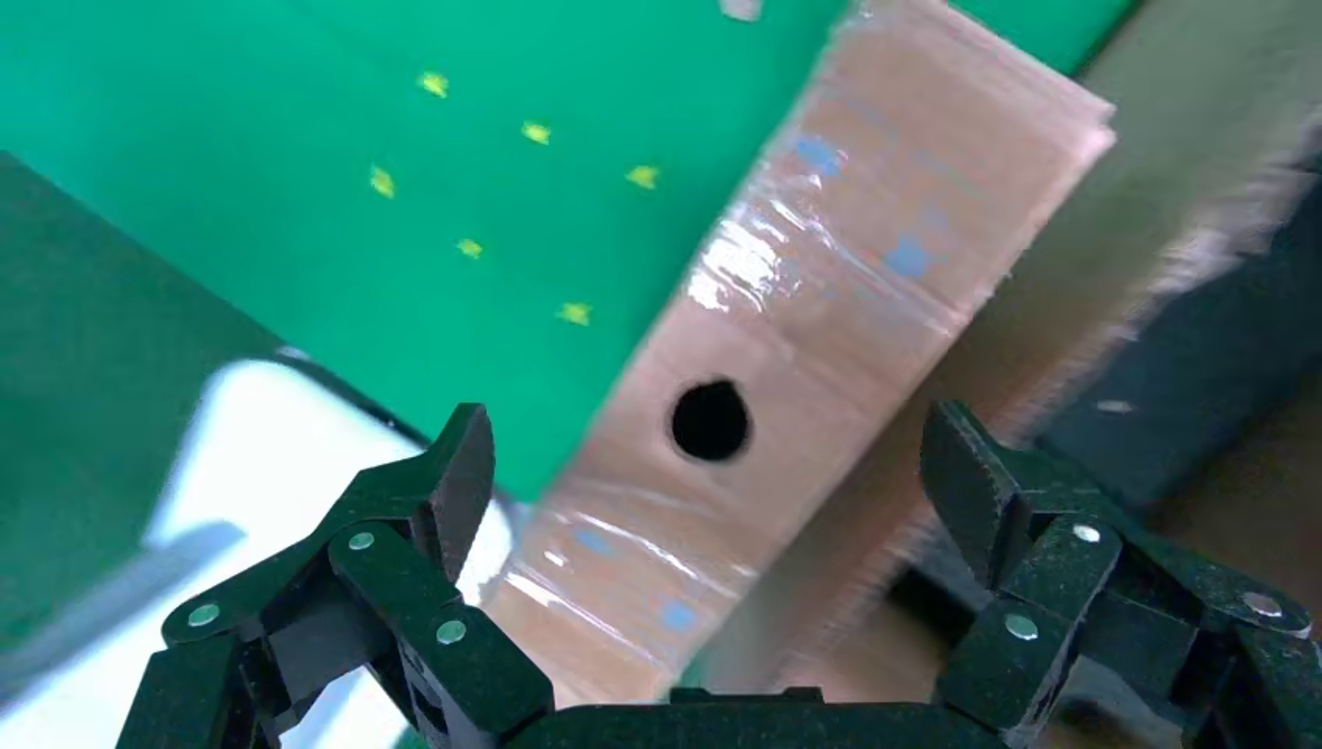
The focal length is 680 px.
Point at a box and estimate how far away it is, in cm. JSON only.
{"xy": [939, 141], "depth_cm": 12.6}
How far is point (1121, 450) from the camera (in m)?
0.398
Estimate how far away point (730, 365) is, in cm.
14.3
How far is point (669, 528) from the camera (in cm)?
15.5
